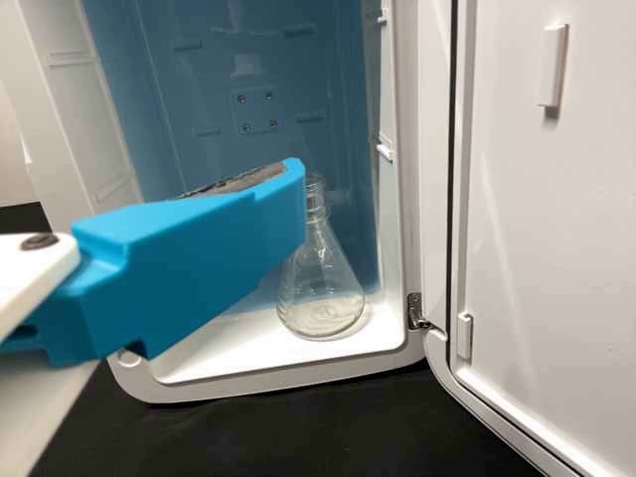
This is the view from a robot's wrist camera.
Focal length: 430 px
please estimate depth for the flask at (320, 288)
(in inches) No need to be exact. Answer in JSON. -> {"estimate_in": 14}
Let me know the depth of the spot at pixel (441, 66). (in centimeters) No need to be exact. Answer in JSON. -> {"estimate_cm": 24}
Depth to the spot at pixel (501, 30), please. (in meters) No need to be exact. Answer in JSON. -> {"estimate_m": 0.21}
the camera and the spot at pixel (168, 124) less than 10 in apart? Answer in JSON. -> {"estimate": false}
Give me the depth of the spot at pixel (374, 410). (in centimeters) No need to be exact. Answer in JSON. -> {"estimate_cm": 34}
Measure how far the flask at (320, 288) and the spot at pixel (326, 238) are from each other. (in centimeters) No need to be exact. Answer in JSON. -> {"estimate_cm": 5}
